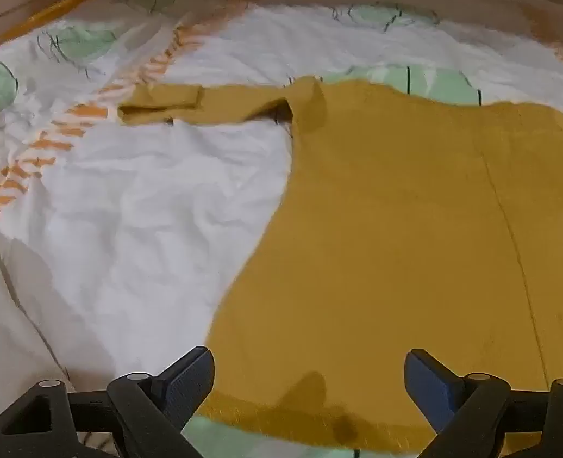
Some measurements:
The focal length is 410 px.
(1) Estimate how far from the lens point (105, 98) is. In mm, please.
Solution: 528mm.
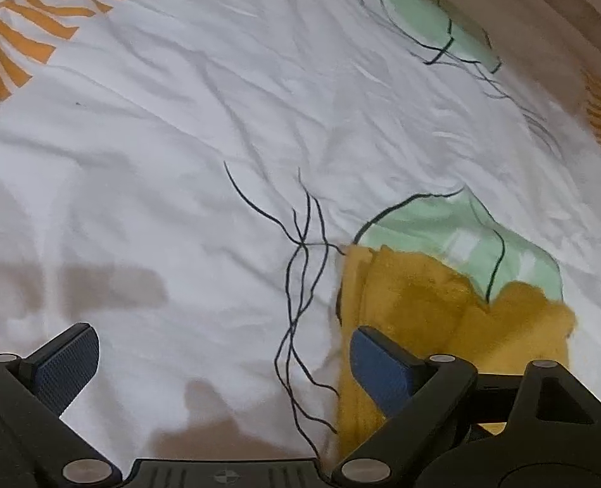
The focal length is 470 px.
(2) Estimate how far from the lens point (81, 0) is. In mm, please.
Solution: 320mm.
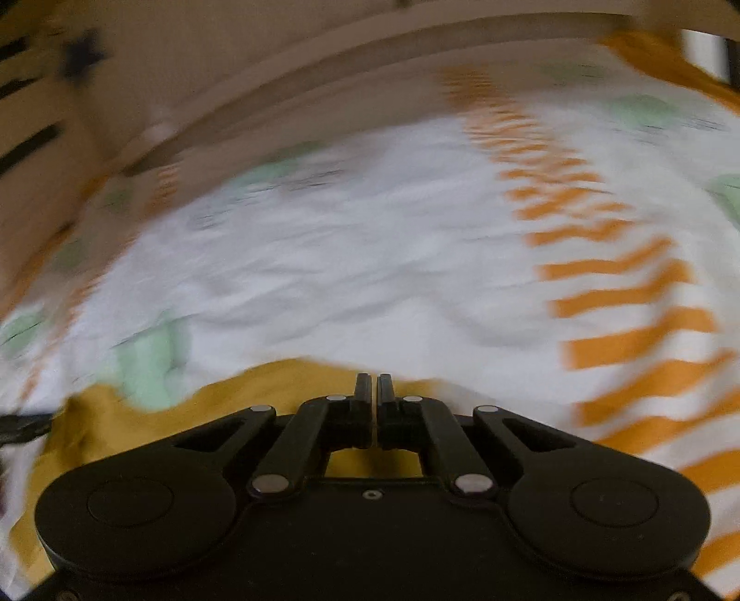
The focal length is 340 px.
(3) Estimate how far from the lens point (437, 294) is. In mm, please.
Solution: 195mm.
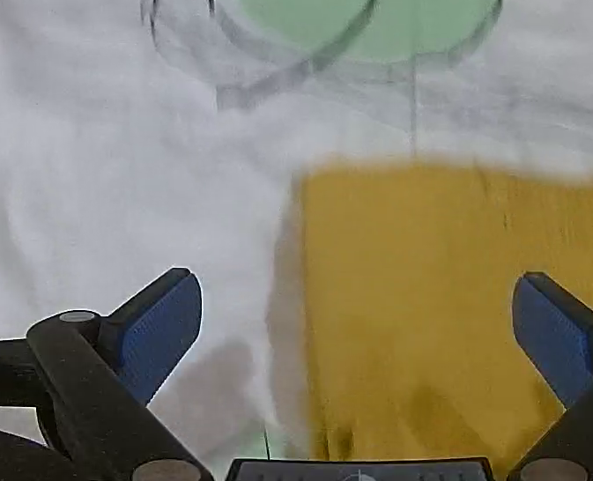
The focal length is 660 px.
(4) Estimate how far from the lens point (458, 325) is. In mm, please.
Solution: 268mm.
